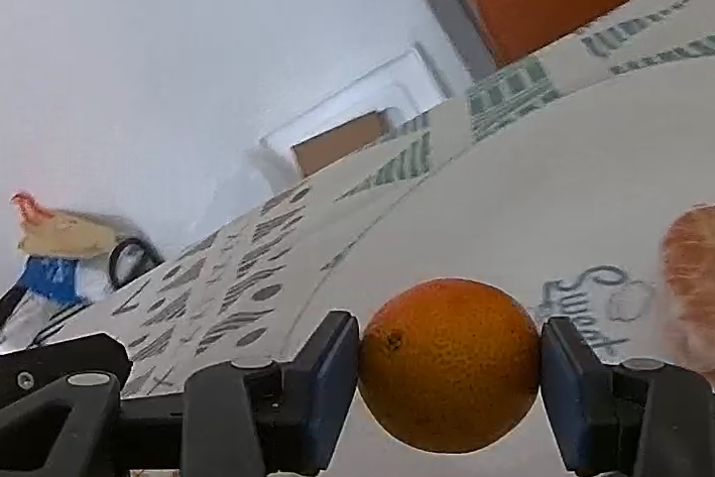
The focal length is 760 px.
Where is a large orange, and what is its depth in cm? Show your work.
Pixel: (451, 350)
Endpoints: (448, 279), (448, 453)
Size in pixels = 453 - 279 = 174 px
Physical size ≈ 3.1 cm
Depth = focal length * physical size / size in pixels = 760 * 3.1 / 174 = 13.5 cm
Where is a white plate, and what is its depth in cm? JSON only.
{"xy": [558, 209], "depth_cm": 29.4}
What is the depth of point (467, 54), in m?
1.762
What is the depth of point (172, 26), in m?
1.751
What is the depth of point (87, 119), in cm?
183.8
